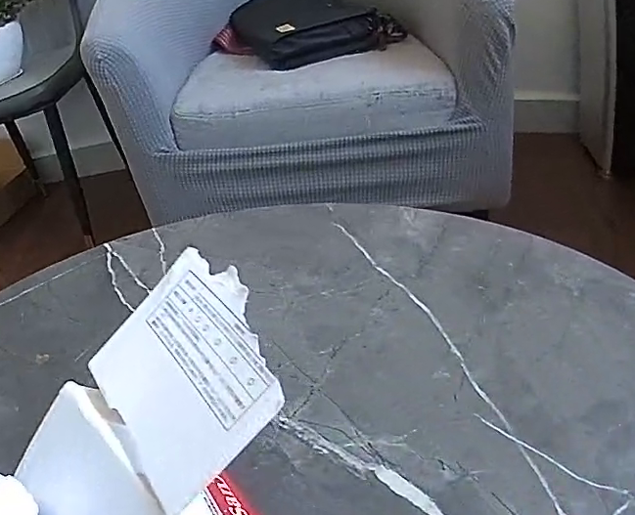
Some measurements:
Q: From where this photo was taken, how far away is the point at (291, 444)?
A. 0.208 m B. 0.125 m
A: A
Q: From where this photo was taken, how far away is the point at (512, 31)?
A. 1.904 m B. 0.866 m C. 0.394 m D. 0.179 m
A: B
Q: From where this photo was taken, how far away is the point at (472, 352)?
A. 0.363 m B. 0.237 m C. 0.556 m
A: B
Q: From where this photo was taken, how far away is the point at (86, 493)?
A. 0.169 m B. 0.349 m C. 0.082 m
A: A
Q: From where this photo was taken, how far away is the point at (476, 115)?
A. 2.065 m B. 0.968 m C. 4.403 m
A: B
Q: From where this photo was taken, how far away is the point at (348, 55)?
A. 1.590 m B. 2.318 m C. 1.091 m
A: C
